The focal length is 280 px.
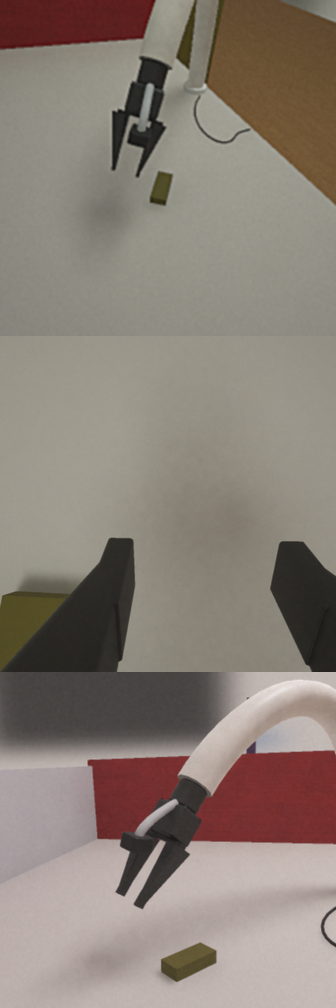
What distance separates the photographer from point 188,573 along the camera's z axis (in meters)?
0.196

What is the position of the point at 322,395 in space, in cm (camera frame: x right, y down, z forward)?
(13.3, -9.4, 24.5)

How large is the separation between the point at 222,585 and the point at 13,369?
0.703 ft

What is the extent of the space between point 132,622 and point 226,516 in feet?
0.321

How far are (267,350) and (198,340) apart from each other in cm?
6.2

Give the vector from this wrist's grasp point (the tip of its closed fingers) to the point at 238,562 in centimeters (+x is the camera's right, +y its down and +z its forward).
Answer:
(4.0, 2.4, 11.9)

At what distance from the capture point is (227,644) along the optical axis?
0.628 ft

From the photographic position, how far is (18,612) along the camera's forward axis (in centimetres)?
15.4

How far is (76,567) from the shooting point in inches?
7.27

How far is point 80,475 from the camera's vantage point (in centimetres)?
19.6

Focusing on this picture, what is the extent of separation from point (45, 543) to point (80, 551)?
0.023m

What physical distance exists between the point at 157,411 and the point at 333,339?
185 millimetres

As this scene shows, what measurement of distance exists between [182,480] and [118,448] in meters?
0.052

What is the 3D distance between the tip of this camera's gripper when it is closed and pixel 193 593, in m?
0.118

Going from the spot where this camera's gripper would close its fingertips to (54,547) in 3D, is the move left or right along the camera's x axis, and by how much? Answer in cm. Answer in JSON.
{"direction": "left", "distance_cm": 8.5}

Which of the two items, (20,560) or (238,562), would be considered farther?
(238,562)

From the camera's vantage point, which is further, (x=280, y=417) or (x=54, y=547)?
(x=280, y=417)

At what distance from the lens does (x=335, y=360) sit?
25.5 cm

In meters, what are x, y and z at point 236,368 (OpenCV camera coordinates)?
(0.057, -0.113, 0.235)

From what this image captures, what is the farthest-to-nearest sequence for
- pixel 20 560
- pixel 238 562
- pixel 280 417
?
pixel 280 417, pixel 238 562, pixel 20 560

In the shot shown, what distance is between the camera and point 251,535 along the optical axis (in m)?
0.209

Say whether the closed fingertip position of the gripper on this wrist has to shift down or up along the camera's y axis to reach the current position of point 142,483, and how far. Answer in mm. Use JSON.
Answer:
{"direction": "up", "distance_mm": 33}

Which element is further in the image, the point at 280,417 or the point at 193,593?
the point at 280,417

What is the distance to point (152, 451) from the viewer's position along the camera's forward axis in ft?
0.685

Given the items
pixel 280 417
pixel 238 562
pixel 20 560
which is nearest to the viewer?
pixel 20 560

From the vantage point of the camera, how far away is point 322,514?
223 millimetres

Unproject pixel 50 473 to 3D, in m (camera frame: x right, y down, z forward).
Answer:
(-0.080, -0.021, 0.193)
